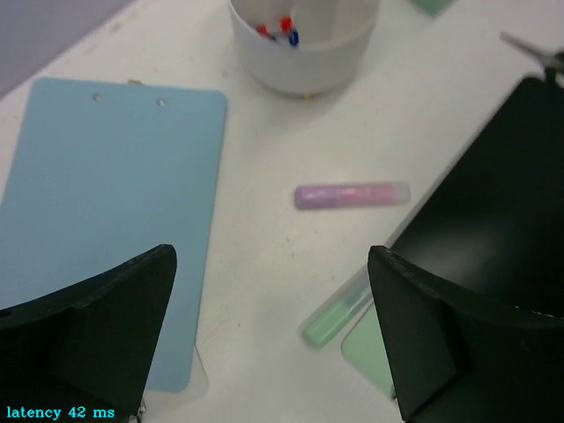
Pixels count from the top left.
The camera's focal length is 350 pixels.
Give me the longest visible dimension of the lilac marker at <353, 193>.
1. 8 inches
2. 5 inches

2

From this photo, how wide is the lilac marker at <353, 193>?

1 inch

